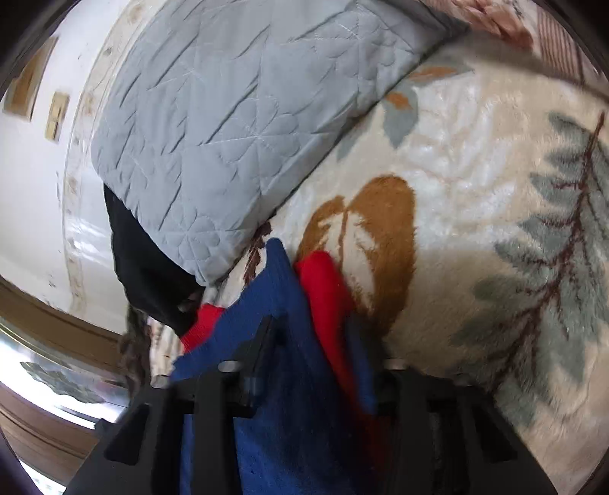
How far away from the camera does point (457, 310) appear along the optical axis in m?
0.081

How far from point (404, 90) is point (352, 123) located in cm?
6.0

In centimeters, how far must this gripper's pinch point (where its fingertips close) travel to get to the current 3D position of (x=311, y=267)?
3.2

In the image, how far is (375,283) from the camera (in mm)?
122

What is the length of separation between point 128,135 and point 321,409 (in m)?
0.355

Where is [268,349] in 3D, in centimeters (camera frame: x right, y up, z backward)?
(-1.6, -3.6, -9.0)

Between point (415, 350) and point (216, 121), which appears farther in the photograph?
point (216, 121)

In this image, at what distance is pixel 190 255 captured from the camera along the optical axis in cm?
26.4

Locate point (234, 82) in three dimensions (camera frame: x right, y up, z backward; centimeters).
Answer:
(-7.0, 16.8, -16.7)

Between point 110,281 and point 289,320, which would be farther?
point 110,281

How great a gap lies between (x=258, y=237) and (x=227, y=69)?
0.190 meters

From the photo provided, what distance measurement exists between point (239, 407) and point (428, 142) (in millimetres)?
163

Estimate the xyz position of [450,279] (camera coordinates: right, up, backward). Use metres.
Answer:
(0.061, -0.008, -0.088)

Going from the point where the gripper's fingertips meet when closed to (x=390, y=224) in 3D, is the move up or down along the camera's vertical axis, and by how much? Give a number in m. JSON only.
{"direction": "up", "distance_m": 0.056}

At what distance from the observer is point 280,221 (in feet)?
0.765

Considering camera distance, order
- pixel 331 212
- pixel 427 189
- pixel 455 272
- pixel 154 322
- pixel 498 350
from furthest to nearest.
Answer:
1. pixel 154 322
2. pixel 331 212
3. pixel 427 189
4. pixel 455 272
5. pixel 498 350

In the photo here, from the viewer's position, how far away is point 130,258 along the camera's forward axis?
0.973ft

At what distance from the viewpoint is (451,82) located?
10.7 cm

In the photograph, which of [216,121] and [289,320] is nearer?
[289,320]

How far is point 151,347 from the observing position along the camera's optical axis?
0.574 m

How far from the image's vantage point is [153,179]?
226 mm

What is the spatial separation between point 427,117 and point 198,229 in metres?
0.245

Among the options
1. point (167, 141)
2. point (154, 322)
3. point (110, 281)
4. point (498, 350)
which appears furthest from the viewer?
point (110, 281)

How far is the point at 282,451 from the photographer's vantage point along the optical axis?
0.269 ft

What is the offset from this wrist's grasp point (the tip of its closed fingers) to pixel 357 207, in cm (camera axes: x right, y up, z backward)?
(3.1, 7.2, -2.1)

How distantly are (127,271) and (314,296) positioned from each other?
35.1cm

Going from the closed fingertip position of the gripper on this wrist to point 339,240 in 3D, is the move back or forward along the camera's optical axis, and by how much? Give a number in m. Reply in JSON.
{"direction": "forward", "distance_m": 0.026}
